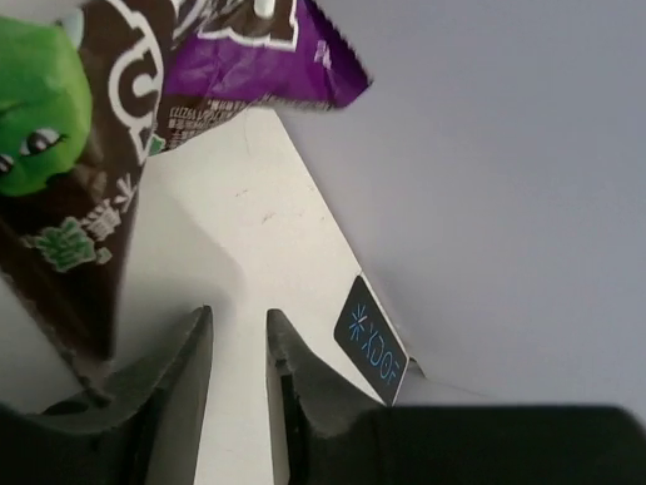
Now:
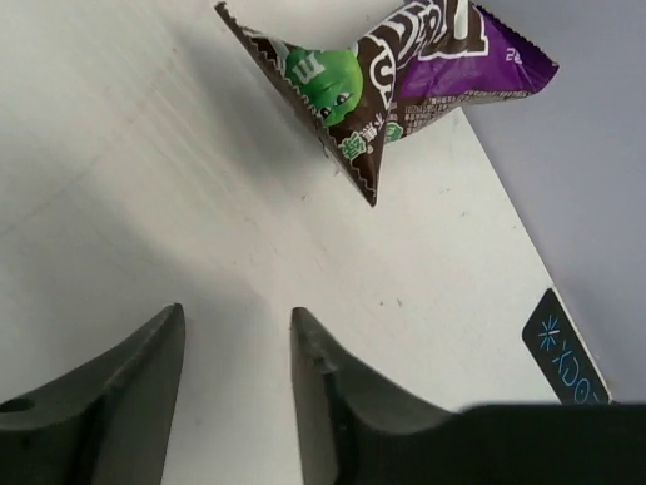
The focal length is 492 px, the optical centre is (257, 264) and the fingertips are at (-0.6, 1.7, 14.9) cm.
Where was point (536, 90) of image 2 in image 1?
[342, 105]
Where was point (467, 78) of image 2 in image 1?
[265, 80]
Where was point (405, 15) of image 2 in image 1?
out of view
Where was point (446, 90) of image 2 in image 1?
[234, 92]
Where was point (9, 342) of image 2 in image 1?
out of view
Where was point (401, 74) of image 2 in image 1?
[169, 60]
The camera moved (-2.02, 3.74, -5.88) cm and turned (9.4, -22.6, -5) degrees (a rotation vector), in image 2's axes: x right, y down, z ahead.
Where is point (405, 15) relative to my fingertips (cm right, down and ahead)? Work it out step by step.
Match in image 1: out of view, so can't triangulate
Estimated depth ~ 13.5 cm
Right of the camera = (x - centre x) * depth / focal length = (405 - 257) * 13.5 / 492 = 4.1 cm
Down from the camera = (y - centre y) * depth / focal length = (15 - 264) * 13.5 / 492 = -6.8 cm
Offset = (right, down, depth) - fingertips = (4.1, -6.8, 13.5) - (-0.6, 1.7, 14.9) = (4.7, -8.5, -1.4) cm
Between the fingers? no
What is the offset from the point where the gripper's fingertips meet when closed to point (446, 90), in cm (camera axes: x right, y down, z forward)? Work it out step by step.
Match in image 1: (234, 92)
Lens distortion: small
Without the rotation = (234, 92) rotated by (-9.4, 22.6, 5) degrees = (444, 178)
Shift in y = 178 - 90 = 88 px
Pixels from centre = 178 - 264 = -86 px
Depth = (focal length * move down - pixels from centre * move ahead) / shift = (492 * 3.74 - (-86) * (-5.88)) / 88 = (1840.08 - 505.68) / 88 = 1334.4 / 88 = 15.2 cm
Right of the camera = (x - centre x) * depth / focal length = (446 - 257) * 15.2 / 492 = 5.8 cm
Down from the camera = (y - centre y) * depth / focal length = (90 - 264) * 15.2 / 492 = -5.4 cm
Offset = (right, down, depth) - fingertips = (5.8, -5.4, 15.2) - (-0.6, 1.7, 14.9) = (6.4, -7.1, 0.3) cm
Between the fingers? no
